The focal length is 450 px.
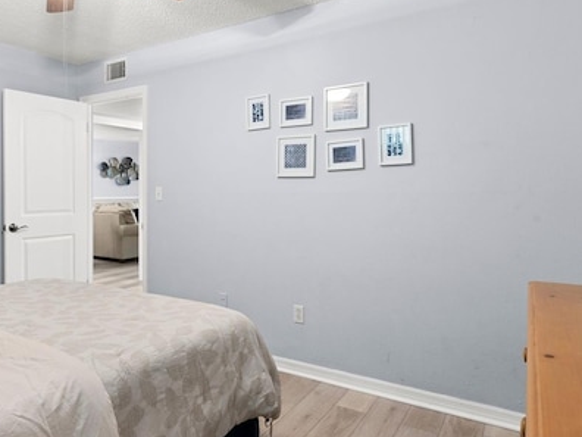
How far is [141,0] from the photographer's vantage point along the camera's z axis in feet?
8.73

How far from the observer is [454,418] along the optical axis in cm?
252

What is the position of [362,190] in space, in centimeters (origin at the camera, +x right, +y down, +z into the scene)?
(40, -17, 275)

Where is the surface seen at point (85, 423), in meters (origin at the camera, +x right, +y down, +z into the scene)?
(-0.50, 0.50, 1.07)

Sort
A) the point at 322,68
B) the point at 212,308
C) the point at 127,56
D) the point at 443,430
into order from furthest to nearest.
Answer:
the point at 127,56 → the point at 322,68 → the point at 443,430 → the point at 212,308

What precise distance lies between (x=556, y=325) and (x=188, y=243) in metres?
2.64

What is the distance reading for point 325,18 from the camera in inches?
111

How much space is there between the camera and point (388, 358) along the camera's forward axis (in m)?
2.73

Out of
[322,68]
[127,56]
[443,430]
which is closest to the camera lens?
[443,430]

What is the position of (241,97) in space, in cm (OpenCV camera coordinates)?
(-35, -84, 310)

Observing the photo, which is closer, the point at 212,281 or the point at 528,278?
the point at 528,278

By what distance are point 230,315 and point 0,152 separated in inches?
104

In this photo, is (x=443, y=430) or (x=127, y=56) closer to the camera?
(x=443, y=430)

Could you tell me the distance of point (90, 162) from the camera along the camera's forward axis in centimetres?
377

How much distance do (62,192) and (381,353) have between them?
2737 mm

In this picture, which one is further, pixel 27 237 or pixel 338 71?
pixel 27 237

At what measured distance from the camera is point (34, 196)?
3373 millimetres

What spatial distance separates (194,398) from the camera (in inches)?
58.0

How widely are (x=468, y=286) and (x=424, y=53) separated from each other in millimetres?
1261

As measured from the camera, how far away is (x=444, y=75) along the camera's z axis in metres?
2.53

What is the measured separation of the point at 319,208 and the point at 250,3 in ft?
4.41

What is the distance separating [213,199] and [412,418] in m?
1.81

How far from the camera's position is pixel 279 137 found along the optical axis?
2982mm
